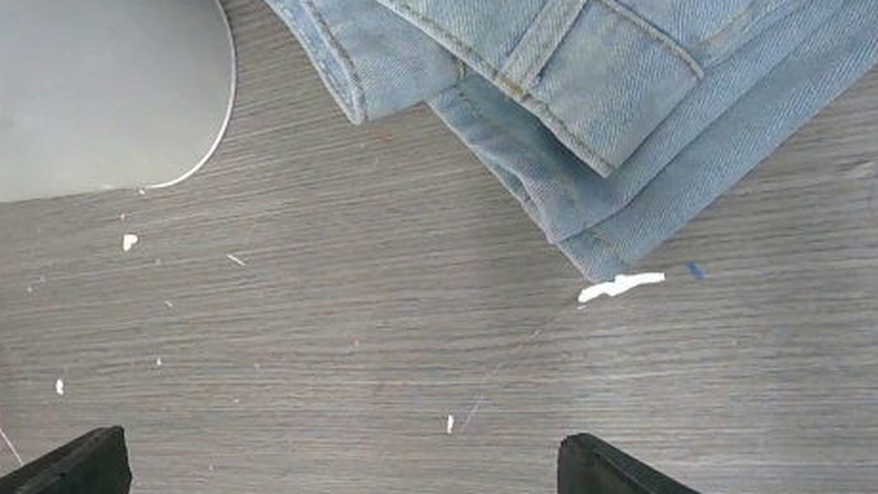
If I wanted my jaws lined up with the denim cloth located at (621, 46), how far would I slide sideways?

right 8.5 centimetres

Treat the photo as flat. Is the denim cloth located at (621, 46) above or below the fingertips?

above

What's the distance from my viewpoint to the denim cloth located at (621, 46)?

22.7 centimetres

